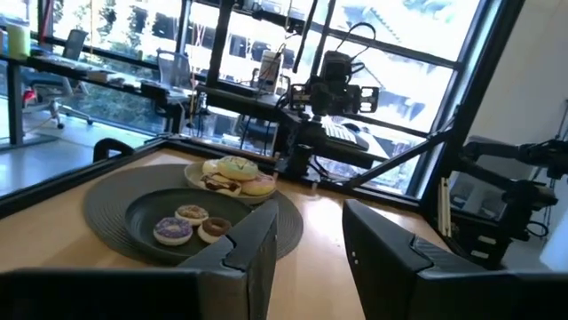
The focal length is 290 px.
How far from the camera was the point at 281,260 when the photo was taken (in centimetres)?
42.3

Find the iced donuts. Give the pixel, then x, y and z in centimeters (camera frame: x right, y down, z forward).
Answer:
(236, 174), at (-10.1, 2.4, 57.9)

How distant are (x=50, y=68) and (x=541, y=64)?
3.94 metres

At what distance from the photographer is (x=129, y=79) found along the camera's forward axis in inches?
82.91

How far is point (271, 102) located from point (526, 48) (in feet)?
8.73

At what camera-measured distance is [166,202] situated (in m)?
0.47

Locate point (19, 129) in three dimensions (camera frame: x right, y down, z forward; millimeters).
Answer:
(-2505, -314, 2670)

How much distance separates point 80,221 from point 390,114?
11.239 ft

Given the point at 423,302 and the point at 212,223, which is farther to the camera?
the point at 212,223

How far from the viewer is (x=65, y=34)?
3197mm

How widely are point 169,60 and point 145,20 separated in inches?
20.46

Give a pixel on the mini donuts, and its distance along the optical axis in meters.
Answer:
(190, 221), 0.419 meters

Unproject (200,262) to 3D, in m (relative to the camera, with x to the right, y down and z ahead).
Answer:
(-0.018, 0.021, 0.060)

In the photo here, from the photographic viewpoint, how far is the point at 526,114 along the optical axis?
261.4 centimetres

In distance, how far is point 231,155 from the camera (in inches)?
32.36

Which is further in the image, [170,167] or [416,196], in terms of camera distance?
[416,196]

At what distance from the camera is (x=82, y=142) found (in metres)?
3.13

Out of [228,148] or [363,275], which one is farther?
[228,148]

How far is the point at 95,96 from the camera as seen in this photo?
3.43 m
